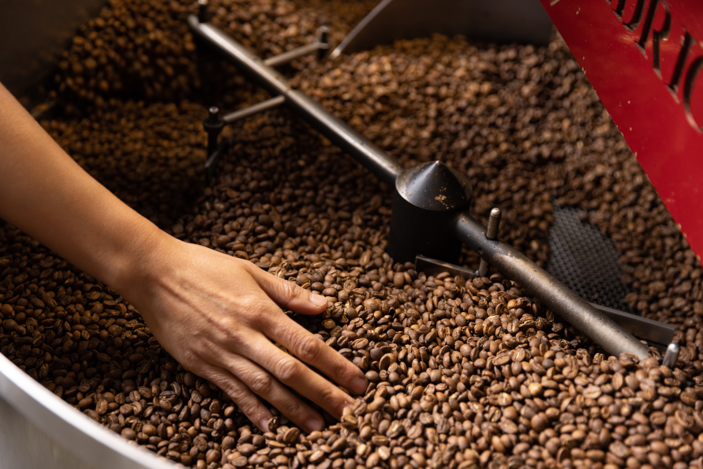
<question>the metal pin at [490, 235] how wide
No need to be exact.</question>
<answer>1 cm</answer>
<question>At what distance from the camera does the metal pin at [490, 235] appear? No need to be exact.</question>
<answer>78 cm</answer>
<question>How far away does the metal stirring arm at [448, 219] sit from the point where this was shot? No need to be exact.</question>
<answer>81 cm</answer>
